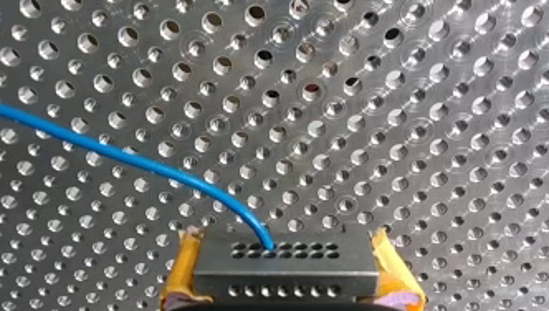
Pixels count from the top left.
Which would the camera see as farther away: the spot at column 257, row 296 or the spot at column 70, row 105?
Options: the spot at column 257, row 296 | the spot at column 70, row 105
the spot at column 70, row 105
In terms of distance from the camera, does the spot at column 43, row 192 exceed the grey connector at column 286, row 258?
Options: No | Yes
Yes
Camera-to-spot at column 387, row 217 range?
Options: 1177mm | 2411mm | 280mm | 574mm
280mm
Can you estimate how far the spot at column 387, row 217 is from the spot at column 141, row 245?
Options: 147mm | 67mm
147mm
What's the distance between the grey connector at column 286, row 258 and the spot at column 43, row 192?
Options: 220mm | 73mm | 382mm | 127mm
220mm
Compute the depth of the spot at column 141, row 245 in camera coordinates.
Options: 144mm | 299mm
299mm
